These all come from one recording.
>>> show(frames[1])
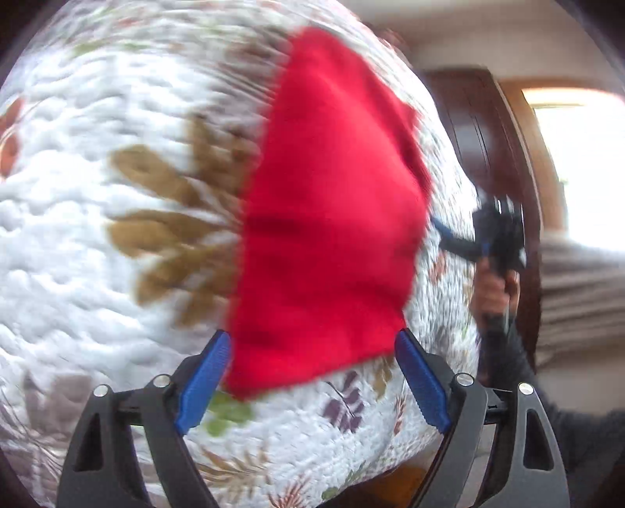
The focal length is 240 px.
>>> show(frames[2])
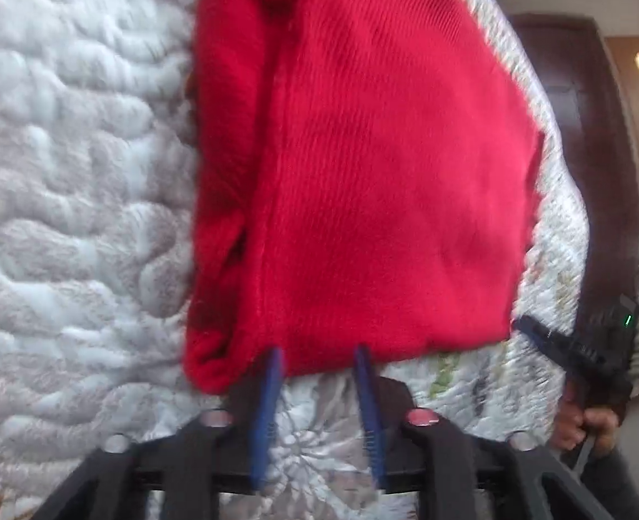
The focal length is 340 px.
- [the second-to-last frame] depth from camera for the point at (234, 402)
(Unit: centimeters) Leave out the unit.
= 14.1
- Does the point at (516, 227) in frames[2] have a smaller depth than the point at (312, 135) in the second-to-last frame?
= no
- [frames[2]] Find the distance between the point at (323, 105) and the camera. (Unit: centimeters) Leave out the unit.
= 13.9
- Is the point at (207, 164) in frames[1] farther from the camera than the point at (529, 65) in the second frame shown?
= no
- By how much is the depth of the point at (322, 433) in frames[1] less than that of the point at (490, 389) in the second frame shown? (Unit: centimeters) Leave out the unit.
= 17.8
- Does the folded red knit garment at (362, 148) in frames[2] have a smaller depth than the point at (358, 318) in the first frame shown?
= yes
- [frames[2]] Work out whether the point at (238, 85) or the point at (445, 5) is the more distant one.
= point at (445, 5)
